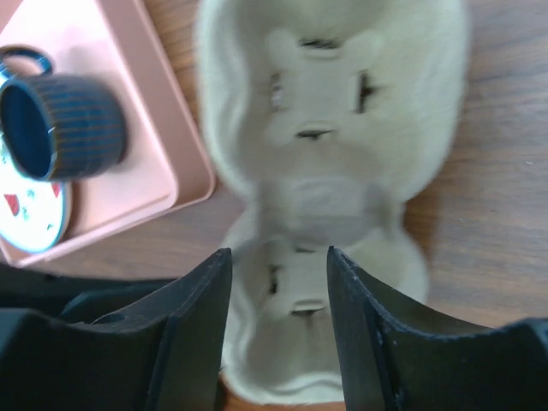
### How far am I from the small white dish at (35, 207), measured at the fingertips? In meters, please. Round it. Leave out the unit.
0.35

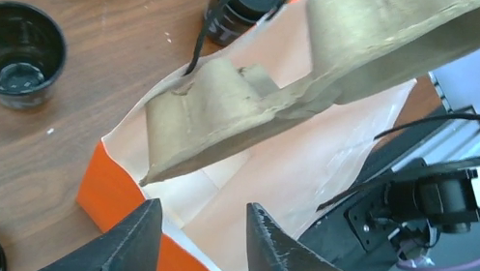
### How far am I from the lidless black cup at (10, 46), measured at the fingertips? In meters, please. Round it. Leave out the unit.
0.34

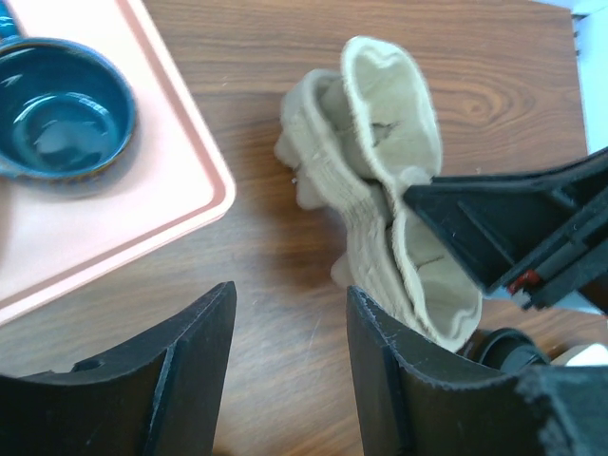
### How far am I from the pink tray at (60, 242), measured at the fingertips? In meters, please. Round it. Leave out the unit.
0.19

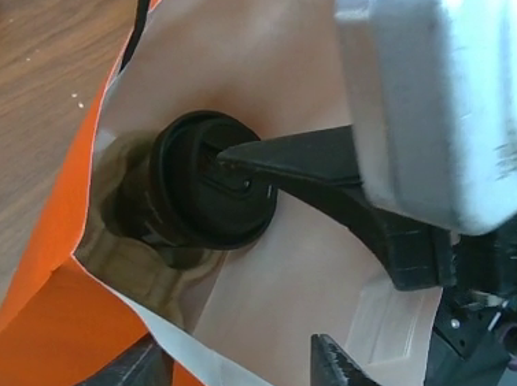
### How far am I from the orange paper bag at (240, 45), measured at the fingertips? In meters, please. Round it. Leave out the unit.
0.22

